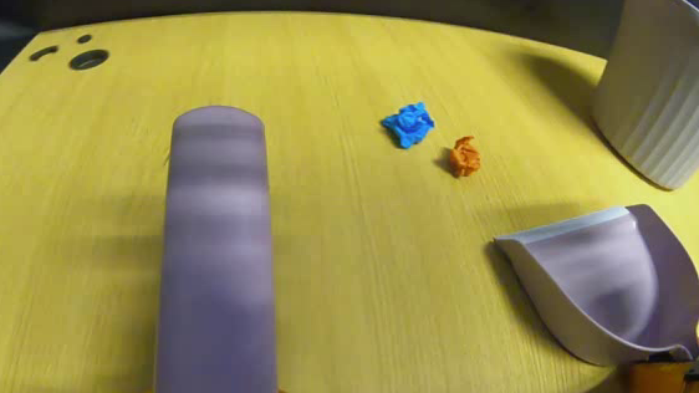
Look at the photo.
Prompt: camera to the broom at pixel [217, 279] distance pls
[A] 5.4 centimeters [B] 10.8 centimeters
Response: B

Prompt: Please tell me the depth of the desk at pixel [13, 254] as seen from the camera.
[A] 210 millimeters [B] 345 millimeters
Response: A

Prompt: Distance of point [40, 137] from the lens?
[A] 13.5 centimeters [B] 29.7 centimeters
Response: B

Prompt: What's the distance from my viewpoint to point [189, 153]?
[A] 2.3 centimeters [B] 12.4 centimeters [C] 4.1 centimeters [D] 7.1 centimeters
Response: B

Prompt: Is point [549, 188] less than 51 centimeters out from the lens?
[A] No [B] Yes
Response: B

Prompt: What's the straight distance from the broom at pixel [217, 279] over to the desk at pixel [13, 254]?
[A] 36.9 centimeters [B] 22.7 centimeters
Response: B

